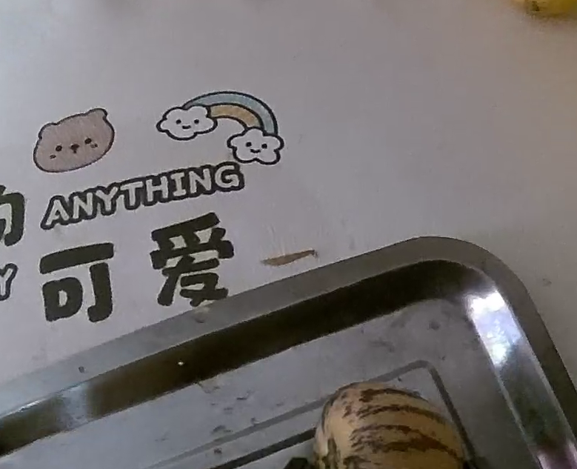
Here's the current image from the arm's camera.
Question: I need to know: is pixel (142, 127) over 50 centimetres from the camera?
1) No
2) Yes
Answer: 1) No

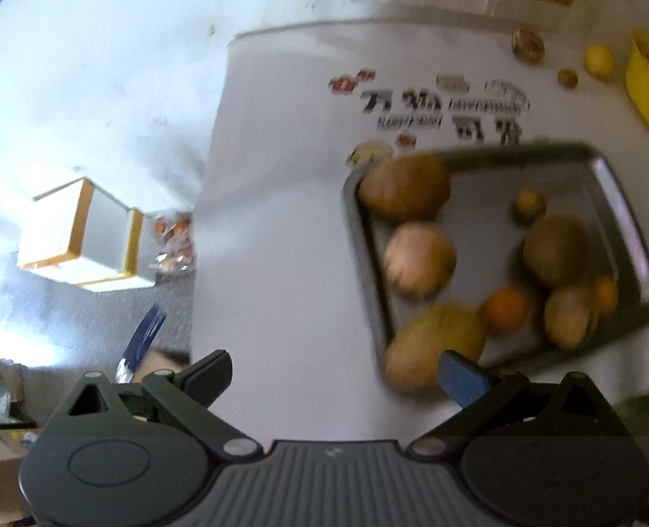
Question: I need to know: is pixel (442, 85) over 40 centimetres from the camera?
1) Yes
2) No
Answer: 2) No

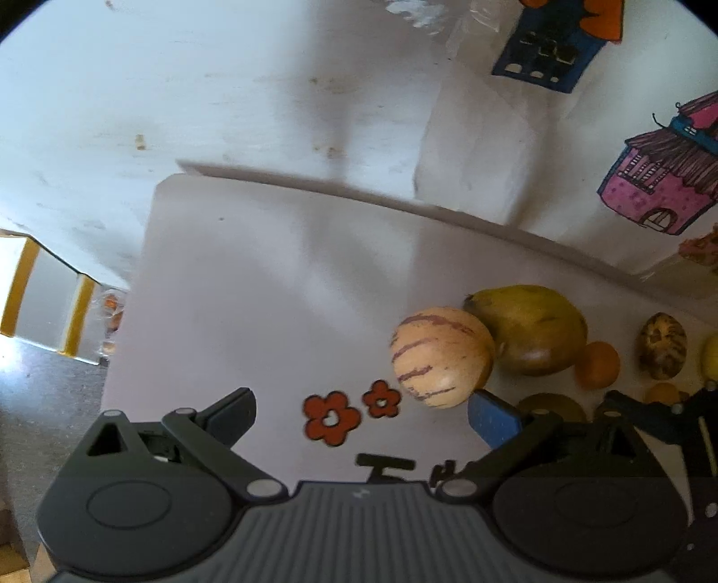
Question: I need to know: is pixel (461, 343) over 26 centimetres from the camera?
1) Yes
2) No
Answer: 2) No

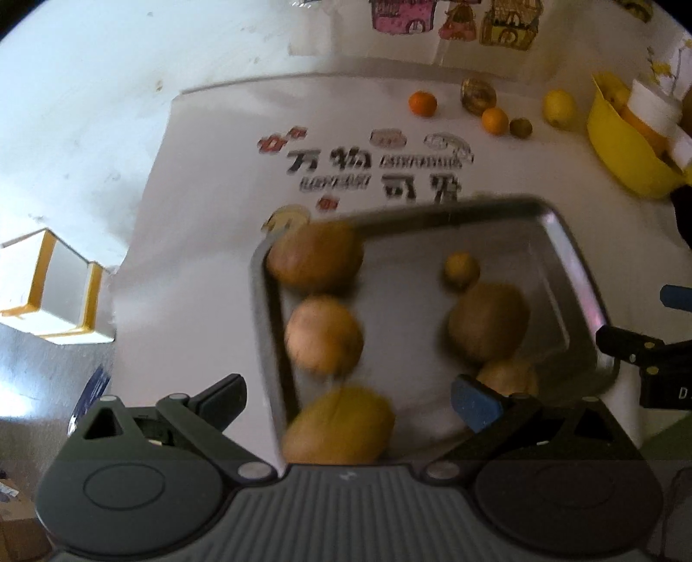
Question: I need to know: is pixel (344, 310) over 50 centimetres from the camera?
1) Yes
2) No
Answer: 2) No

